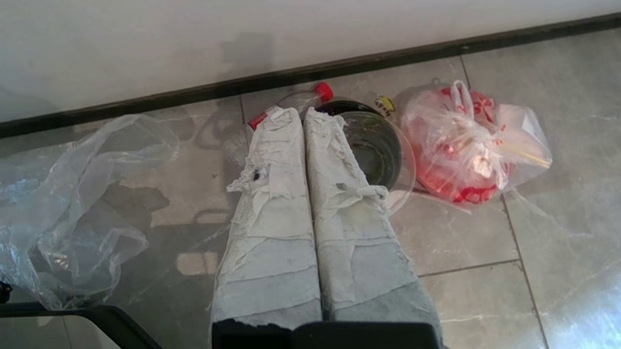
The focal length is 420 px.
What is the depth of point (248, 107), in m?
0.757
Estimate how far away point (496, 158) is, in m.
0.610
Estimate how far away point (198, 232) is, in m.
0.706
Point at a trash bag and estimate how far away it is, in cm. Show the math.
Pixel: (477, 137)
Endpoints: (414, 159), (537, 120)
Apparent span = sqrt((537 - 414)**2 + (159 - 120)**2) = 129 px
Physical span ~ 18.9 cm
Depth = focal length * physical span / apparent span = 420 * 18.9 / 129 = 61.5 cm
